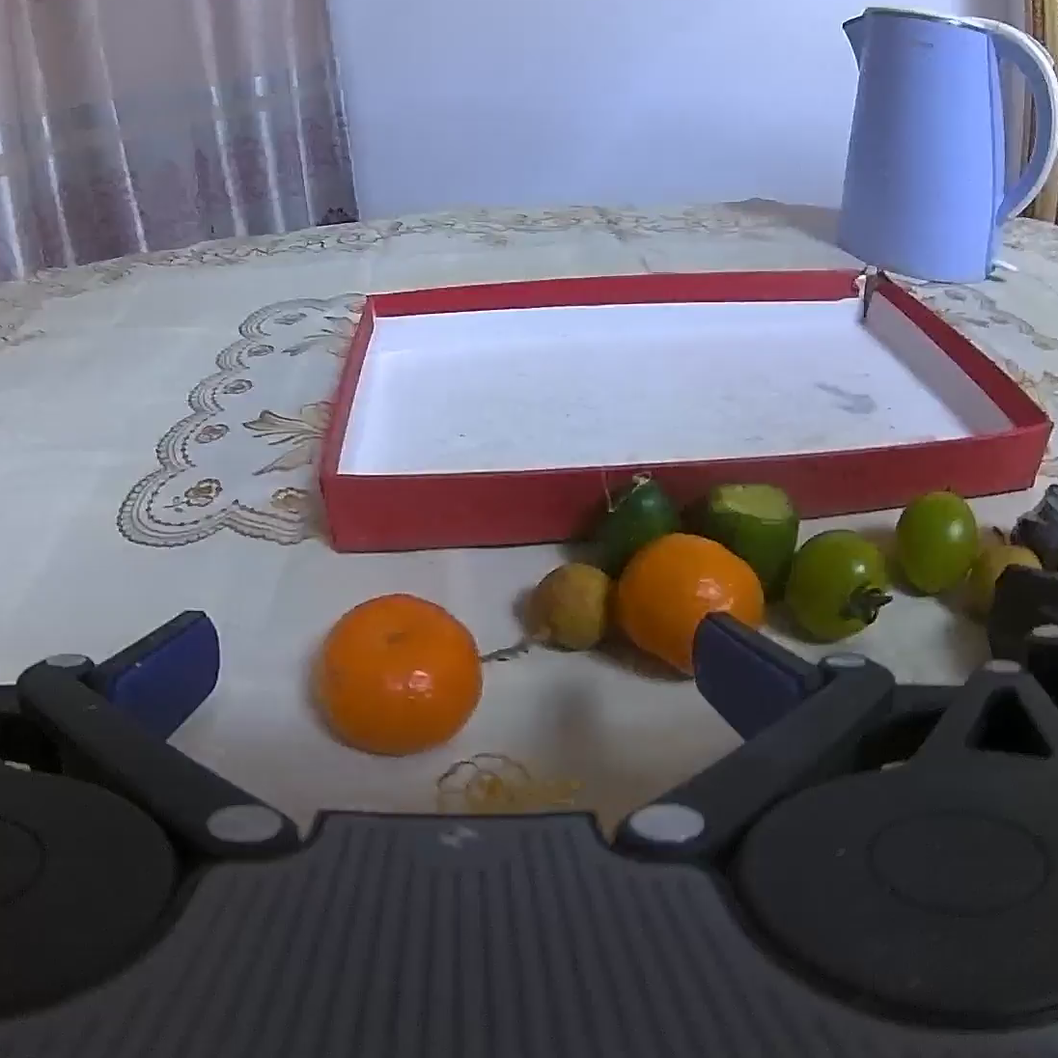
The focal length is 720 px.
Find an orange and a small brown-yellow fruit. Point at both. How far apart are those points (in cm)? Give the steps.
Orange: at (400, 674), depth ≈ 17.5 cm
Small brown-yellow fruit: at (571, 599), depth ≈ 20.9 cm
Gap across the image ≈ 5.0 cm
Depth gap = 20.9 − 17.5 = 3.4 cm
Distance = √(gap across the image² + depth gap²) = √(5.0² + 3.4²) = 6.0 cm
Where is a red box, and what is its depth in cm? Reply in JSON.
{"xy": [464, 382], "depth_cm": 37.1}
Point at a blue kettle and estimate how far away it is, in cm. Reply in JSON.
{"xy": [925, 190], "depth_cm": 47.6}
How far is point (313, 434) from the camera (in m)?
0.34
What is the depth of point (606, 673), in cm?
20.7
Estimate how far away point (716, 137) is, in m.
1.09
